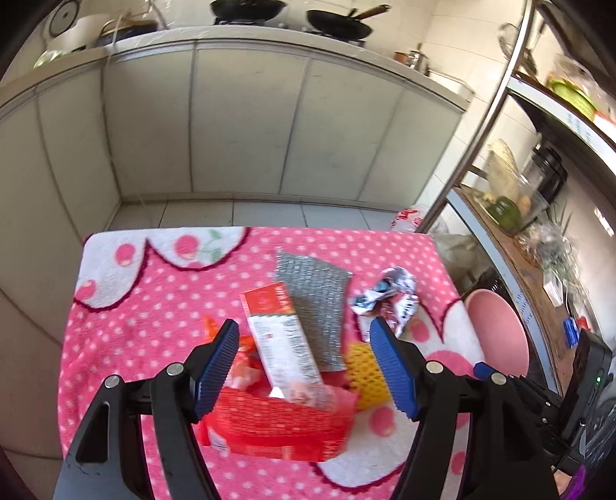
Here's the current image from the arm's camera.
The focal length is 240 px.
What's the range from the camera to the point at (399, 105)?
~773 mm

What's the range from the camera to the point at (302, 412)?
~122 mm

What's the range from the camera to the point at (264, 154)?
~886 mm

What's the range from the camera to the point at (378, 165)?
~1018 mm

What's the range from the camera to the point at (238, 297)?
~238 mm

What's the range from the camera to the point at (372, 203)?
~1212 mm

